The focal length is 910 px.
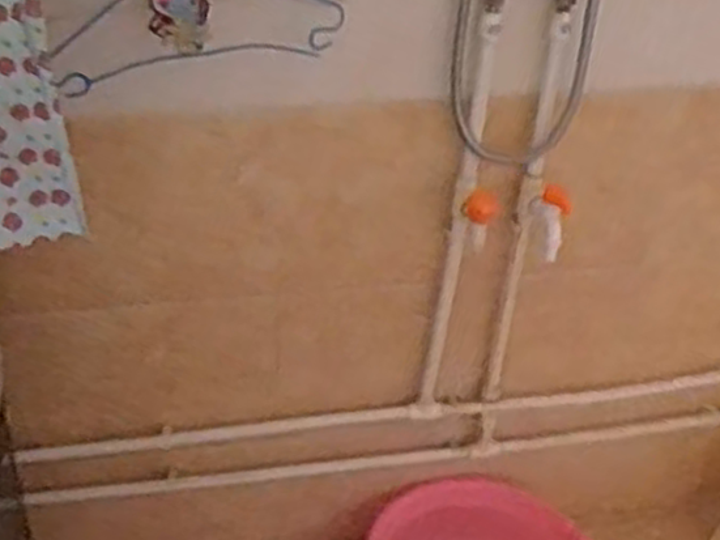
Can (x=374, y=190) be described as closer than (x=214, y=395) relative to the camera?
Yes

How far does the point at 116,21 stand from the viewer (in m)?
0.95

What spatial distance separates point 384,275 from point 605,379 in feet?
1.47

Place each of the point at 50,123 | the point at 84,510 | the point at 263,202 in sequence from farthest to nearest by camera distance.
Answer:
the point at 84,510
the point at 263,202
the point at 50,123

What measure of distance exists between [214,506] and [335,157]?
639 mm

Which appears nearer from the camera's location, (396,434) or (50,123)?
(50,123)

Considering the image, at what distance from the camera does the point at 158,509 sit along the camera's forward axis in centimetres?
144.6

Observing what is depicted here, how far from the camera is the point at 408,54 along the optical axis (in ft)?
3.71

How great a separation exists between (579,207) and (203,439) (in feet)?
2.22

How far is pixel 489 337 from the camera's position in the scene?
141.5 centimetres

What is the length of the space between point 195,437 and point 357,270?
0.38 meters

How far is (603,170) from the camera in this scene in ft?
4.24

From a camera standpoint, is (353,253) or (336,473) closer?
(353,253)

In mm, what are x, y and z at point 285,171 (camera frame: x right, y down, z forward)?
(-101, -129, 1196)

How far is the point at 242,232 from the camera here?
1.26 meters

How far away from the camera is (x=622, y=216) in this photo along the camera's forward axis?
1.35m

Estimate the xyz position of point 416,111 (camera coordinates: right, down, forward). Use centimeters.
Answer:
(6.9, -20.3, 118.1)

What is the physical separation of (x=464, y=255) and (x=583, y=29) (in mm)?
353

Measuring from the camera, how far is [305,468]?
148.9 centimetres

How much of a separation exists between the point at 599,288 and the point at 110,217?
73.4 centimetres

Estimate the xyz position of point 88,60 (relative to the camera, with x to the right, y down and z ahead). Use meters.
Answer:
(-0.289, -0.220, 0.947)

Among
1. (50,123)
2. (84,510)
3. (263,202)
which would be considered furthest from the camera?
(84,510)

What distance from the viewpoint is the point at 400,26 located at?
1.11m
